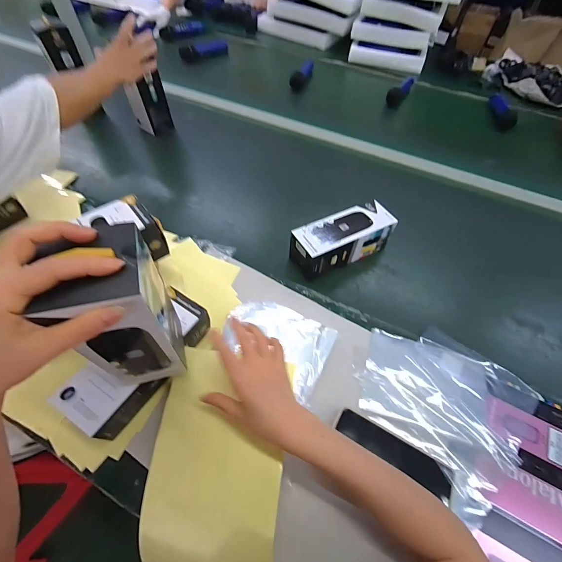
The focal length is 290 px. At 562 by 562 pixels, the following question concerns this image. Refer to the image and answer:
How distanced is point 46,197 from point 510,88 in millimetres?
1616

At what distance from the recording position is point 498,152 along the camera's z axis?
1.023 metres

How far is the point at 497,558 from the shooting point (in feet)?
1.063

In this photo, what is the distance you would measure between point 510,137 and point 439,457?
1096mm

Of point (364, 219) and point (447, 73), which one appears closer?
point (364, 219)

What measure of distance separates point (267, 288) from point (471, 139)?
1073 mm

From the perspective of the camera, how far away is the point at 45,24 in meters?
0.748

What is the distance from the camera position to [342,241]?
20.99 inches

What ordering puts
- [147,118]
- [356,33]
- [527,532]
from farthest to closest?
[356,33] > [147,118] > [527,532]

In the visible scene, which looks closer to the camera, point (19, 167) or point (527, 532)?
point (527, 532)

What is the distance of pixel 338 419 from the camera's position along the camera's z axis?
0.395 m

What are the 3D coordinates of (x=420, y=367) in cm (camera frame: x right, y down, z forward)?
(22.3, 13.9, 44.9)

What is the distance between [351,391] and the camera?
0.431 m

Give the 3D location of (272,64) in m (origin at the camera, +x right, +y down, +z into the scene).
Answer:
(-0.040, -1.024, 1.413)

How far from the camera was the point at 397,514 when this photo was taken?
27.8 cm

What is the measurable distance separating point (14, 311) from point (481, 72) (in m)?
1.673

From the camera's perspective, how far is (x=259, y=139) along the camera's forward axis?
3.018 ft

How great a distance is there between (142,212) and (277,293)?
254 mm

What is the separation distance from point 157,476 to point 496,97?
1449 mm

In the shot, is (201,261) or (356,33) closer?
(201,261)

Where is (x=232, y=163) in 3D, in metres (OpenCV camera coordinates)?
(-0.158, -0.377, 0.955)

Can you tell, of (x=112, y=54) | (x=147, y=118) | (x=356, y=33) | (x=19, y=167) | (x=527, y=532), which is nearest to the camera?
(x=527, y=532)

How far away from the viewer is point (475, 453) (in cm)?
38.0
